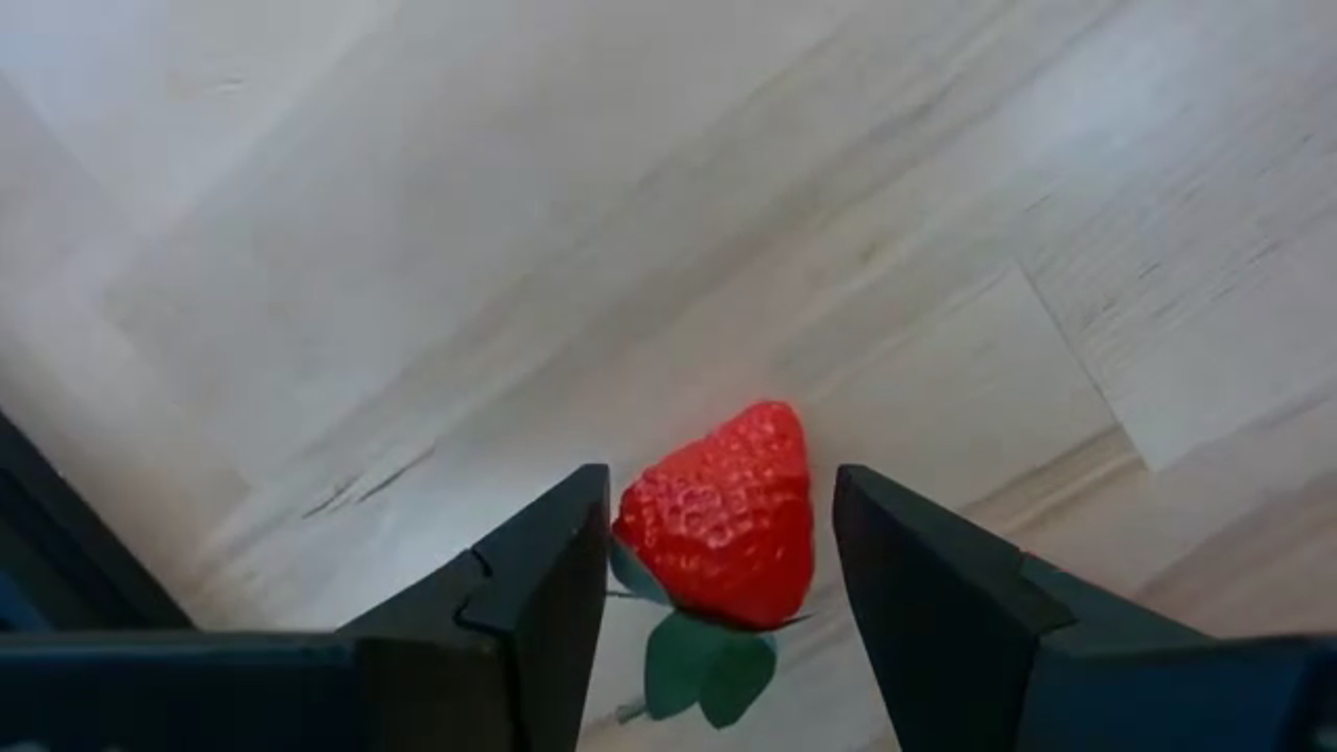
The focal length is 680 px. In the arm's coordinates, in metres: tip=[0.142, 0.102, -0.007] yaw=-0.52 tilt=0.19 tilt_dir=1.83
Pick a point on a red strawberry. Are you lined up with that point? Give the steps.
Red strawberry: pixel (713, 523)
Spot straight below the gripper: (736, 500)
Offset right in the image ~ -0.002 m
Offset up in the image ~ 0.002 m
Image right, in the arm's axes = (cos(yaw), sin(yaw)) = (cos(-0.52), sin(-0.52)) = (0.868, -0.497)
Image up, in the arm's axes = (-sin(yaw), cos(yaw)) = (0.497, 0.868)
Move = offset right * image right + offset up * image up = -0.002 * (0.868, -0.497) + 0.002 * (0.497, 0.868) = (-0.001, 0.003) m
Target = tip + move = (0.142, 0.102) + (-0.001, 0.003) = (0.141, 0.105) m
Length of the move = sqrt((-0.001)**2 + 0.003**2) = 0.003 m
Lined up (within 0.02 m)? 0.003 < 0.02, so yes
